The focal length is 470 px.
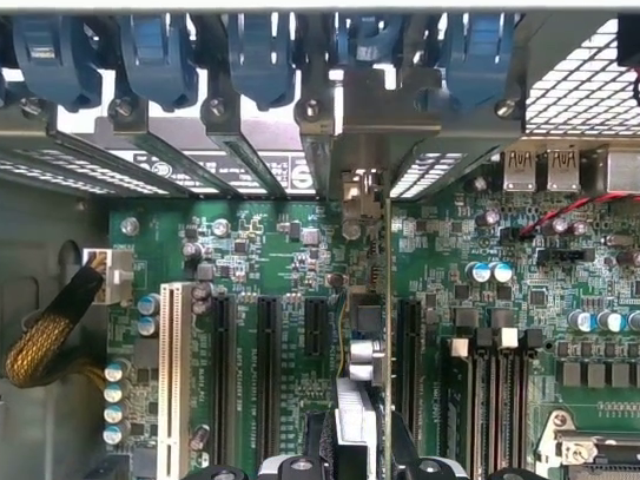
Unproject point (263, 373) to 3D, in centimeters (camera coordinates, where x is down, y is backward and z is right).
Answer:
(5.9, -20.5, -2.5)

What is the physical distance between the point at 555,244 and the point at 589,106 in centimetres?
8.1

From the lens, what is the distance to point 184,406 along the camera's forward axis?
20.1 centimetres

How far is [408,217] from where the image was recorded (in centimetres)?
20.9

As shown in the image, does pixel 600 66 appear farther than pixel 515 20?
Yes

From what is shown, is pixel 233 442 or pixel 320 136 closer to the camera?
pixel 320 136

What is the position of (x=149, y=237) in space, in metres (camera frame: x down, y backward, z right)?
(-0.001, -0.211, -0.078)

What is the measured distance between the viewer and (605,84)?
0.123 m

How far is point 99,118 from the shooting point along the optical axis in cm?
10.6

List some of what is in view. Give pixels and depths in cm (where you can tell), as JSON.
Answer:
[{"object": "gpu", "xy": [363, 360]}, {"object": "motherboard", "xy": [284, 248], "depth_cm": 21.0}]

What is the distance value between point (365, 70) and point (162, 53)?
0.041 metres

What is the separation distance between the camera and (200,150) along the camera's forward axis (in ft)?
0.412

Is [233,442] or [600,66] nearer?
[600,66]

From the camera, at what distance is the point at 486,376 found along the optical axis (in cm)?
20.1

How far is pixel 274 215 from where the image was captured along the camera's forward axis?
0.210m

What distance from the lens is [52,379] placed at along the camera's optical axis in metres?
0.167

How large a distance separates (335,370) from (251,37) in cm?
15.7
